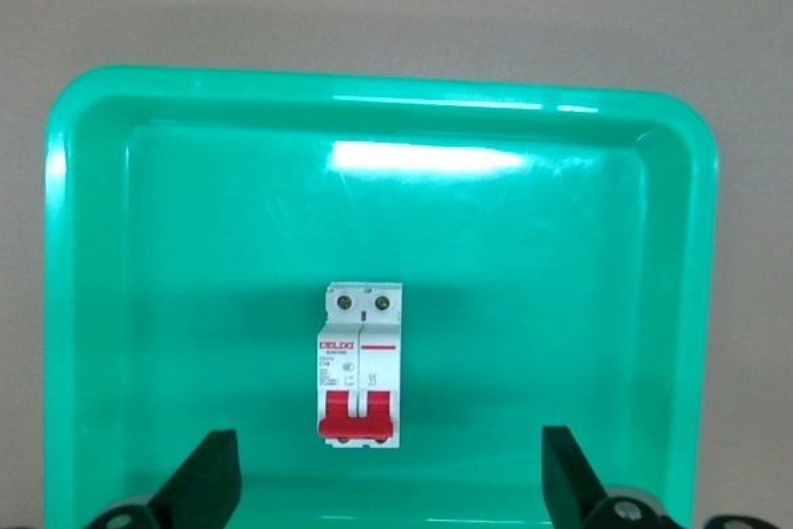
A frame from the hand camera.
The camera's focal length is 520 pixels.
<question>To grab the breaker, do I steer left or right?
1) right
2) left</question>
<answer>2)</answer>
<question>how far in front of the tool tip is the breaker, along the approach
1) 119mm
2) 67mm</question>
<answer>2)</answer>
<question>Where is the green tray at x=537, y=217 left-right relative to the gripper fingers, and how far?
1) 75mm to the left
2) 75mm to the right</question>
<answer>2)</answer>
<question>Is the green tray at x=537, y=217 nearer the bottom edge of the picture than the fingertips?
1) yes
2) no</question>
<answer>2)</answer>
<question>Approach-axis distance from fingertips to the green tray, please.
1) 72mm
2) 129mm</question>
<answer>2)</answer>
